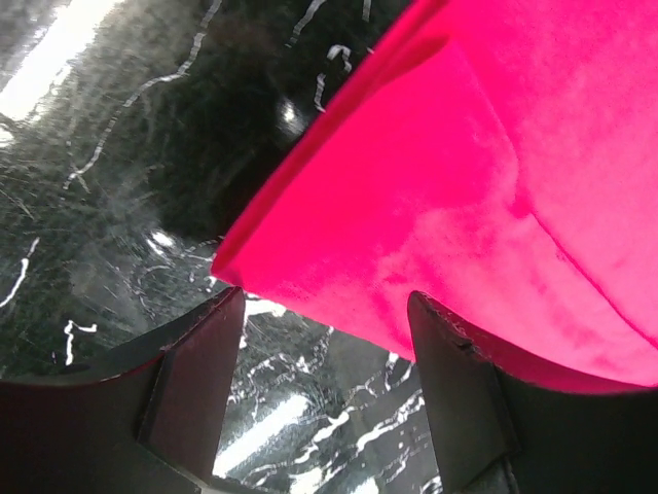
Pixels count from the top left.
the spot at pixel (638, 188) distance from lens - 19.6 centimeters.
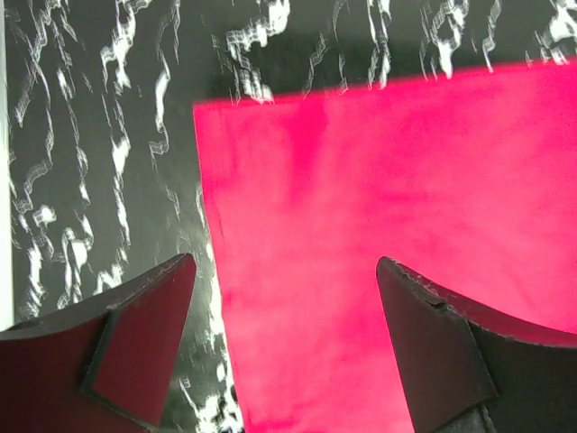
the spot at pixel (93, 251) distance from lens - 35.1 centimeters.
